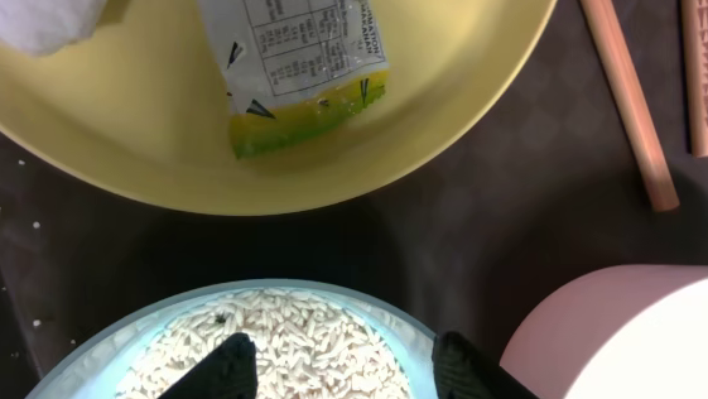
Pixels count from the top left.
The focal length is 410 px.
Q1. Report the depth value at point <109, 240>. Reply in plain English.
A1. That's 123 mm.

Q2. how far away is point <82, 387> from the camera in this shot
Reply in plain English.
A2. The depth is 112 mm.

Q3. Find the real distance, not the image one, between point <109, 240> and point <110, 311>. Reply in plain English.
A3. It's about 23 mm.

